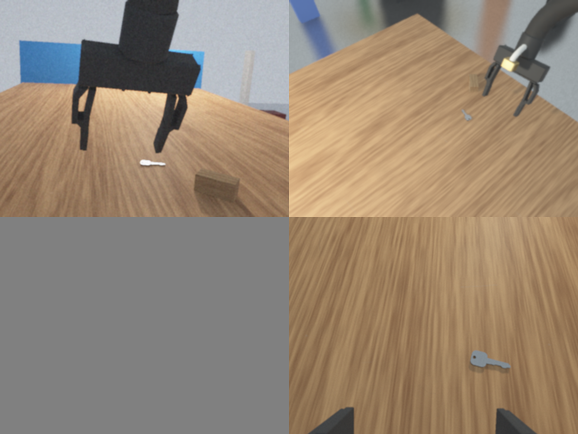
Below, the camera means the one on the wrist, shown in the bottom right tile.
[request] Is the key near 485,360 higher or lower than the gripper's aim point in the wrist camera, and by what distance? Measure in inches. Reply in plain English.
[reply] Relative to where the jaws point in the wrist view, the key near 485,360 is 1.4 inches up.
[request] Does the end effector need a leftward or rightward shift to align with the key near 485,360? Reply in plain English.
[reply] To grasp the key near 485,360, the jaws have to slide right.
